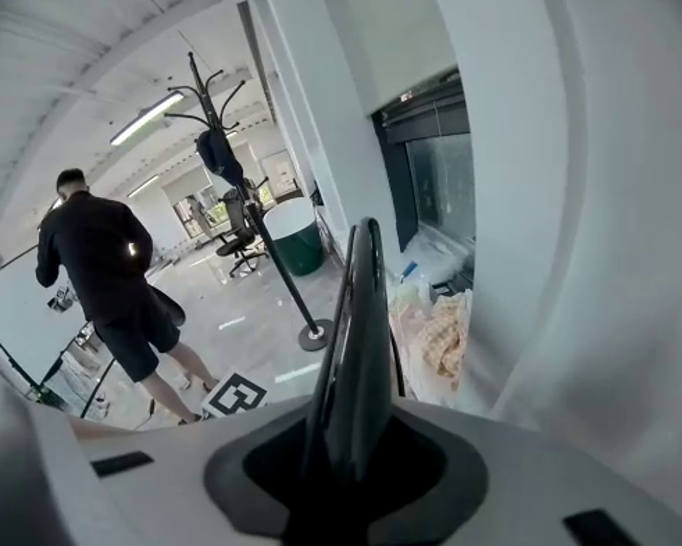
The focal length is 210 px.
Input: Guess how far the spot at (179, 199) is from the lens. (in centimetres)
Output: About 477.7 centimetres.
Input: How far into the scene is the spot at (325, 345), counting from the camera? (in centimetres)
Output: About 135.9 centimetres from the camera.
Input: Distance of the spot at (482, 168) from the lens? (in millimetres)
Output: Its depth is about 165 millimetres.
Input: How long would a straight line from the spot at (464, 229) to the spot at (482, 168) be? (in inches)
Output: The distance is about 26.1 inches.
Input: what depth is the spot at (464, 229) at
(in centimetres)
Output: Maybe 73.0 centimetres.
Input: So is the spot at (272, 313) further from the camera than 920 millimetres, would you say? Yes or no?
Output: Yes
